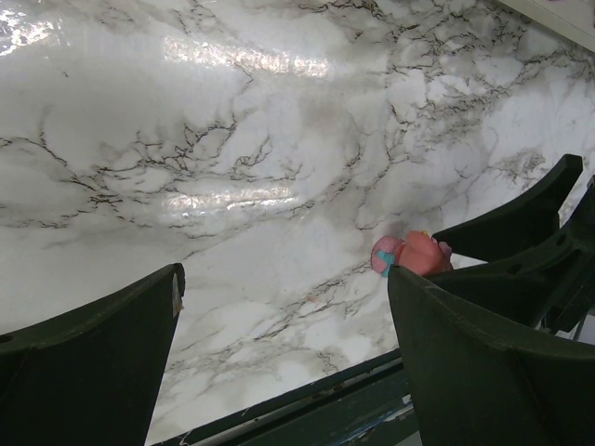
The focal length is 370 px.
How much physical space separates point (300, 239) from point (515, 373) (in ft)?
0.695

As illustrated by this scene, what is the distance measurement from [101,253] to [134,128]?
69 mm

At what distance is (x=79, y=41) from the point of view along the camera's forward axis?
0.161 metres

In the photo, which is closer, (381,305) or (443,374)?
(443,374)

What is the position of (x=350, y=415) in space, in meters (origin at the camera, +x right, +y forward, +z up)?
(0.055, 0.392, -0.204)

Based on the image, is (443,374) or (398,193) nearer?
(443,374)

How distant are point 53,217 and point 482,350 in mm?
192

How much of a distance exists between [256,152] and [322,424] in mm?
287

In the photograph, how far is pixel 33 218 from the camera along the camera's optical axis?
173mm

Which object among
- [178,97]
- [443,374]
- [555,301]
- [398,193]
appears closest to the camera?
[443,374]

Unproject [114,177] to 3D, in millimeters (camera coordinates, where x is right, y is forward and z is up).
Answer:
(-96, 187, 26)

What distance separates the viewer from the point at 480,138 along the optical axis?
0.354 meters

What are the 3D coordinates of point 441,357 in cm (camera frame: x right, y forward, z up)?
(3.7, 9.4, -3.4)

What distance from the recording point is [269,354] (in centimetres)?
29.2

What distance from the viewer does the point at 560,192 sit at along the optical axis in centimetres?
25.0

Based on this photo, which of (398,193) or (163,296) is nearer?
(163,296)

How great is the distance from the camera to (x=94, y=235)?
19.1 centimetres

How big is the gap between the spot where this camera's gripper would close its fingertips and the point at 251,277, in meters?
0.112

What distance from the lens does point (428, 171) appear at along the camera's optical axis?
326mm

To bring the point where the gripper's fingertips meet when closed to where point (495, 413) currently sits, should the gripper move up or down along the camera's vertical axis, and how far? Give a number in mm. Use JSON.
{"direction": "down", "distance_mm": 17}

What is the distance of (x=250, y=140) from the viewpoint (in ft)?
0.729

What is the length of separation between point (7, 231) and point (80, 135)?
0.056 m

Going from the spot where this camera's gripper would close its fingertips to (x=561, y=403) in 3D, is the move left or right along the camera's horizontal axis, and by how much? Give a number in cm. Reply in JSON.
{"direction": "right", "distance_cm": 4.5}

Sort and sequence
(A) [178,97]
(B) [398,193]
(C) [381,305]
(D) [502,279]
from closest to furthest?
(A) [178,97] → (D) [502,279] → (B) [398,193] → (C) [381,305]

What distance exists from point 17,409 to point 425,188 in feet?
1.058

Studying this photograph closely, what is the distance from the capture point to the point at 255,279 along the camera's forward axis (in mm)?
259

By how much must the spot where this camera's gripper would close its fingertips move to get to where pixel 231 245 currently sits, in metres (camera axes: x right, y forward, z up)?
(-0.038, 0.090, 0.007)
